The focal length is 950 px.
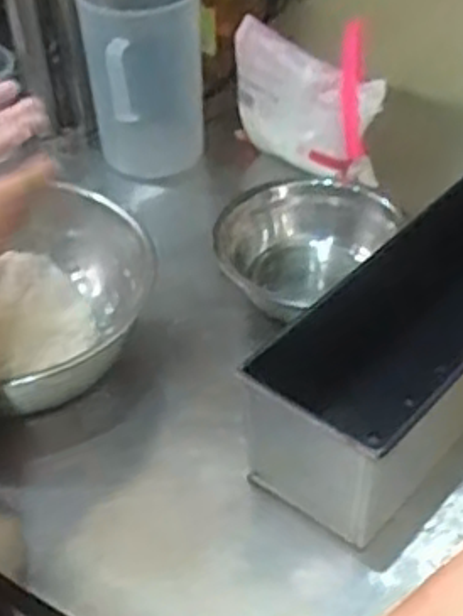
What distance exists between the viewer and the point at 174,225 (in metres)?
1.176

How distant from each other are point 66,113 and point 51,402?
52.9 cm

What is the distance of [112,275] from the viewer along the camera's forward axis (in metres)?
0.932

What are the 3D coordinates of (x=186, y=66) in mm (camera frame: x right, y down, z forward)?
(-47, -260, 1056)

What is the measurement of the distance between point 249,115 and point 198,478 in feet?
1.644

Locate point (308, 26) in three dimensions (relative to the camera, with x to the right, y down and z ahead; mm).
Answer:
(99, -357, 1237)

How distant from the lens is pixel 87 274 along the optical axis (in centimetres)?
93.8

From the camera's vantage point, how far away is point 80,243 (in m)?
0.969

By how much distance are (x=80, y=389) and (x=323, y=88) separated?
0.448 metres

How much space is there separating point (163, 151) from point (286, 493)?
0.502 metres

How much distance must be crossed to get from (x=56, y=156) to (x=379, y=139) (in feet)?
1.376

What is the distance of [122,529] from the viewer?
30.05 inches

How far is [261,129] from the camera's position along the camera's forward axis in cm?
110.8

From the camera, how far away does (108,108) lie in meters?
1.047

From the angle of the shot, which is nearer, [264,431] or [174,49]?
[264,431]

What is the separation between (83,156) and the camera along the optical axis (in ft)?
3.976

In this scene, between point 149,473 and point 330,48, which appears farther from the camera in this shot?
point 330,48

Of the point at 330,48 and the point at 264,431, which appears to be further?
the point at 330,48

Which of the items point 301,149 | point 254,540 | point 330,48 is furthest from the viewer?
point 330,48

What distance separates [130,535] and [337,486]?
0.171 m

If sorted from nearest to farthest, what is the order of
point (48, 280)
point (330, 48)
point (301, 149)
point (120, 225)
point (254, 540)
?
point (254, 540), point (48, 280), point (120, 225), point (301, 149), point (330, 48)

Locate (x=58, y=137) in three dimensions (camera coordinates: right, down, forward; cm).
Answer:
(-21.3, -20.9, 120.7)

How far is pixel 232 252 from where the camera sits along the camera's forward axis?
3.236 feet
